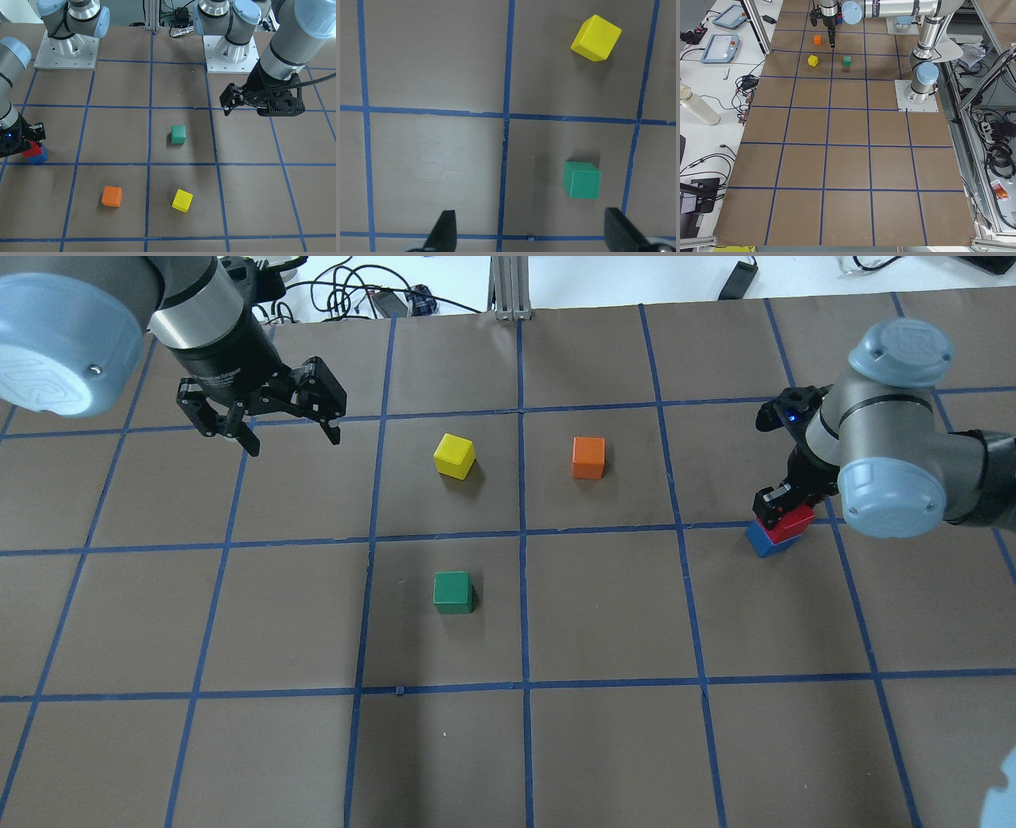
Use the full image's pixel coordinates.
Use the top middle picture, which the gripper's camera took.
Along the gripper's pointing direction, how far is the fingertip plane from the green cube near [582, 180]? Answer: roughly 244 millimetres
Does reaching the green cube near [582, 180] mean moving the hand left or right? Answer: right
